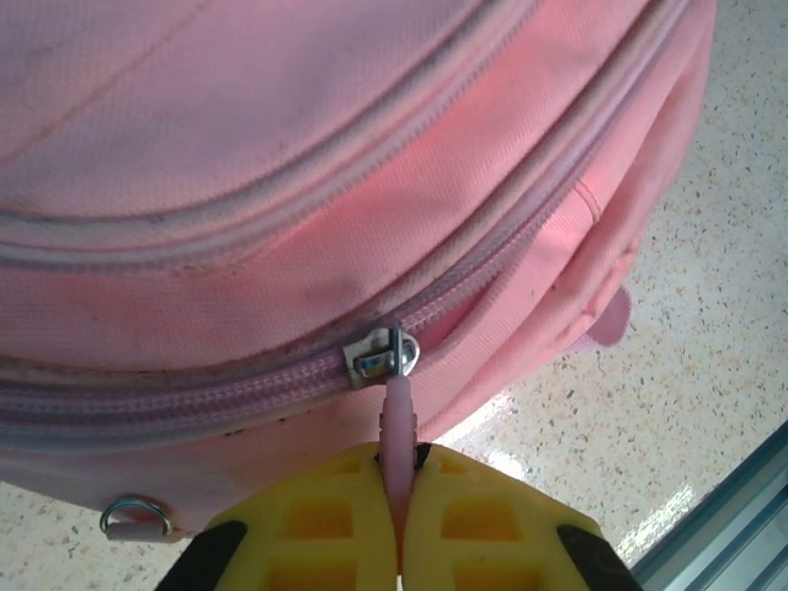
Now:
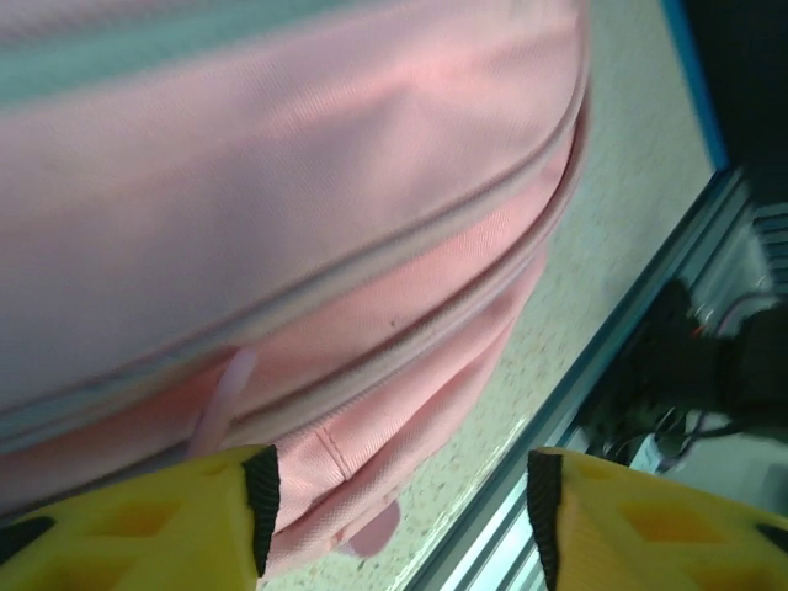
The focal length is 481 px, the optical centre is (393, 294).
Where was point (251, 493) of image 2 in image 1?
on the gripper
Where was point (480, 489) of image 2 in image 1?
[677, 528]
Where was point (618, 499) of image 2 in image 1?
on the gripper
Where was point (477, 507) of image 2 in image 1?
[671, 548]
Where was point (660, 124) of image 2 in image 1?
out of view
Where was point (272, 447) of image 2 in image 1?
on the gripper
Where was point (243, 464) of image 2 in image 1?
on the gripper
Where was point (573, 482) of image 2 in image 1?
on the gripper
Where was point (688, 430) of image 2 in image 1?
out of view
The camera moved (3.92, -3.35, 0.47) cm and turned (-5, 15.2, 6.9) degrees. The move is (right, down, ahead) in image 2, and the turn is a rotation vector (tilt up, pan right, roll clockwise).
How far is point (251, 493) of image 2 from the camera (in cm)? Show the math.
In image 1: it moves with the camera, so can't triangulate
Estimated depth ≈ 8.5 cm
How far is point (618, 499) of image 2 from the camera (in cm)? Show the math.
In image 1: it moves with the camera, so can't triangulate
Estimated depth ≈ 6.8 cm
